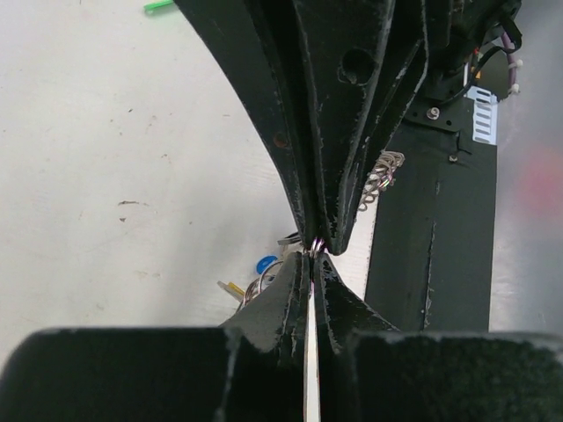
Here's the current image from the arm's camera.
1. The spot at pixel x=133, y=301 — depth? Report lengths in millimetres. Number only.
338
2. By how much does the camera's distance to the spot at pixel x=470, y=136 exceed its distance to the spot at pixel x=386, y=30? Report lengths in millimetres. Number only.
330
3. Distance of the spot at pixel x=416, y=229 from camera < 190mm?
No
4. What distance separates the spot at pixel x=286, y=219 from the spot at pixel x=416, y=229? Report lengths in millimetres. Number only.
132
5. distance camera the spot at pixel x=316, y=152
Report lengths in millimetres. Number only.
110
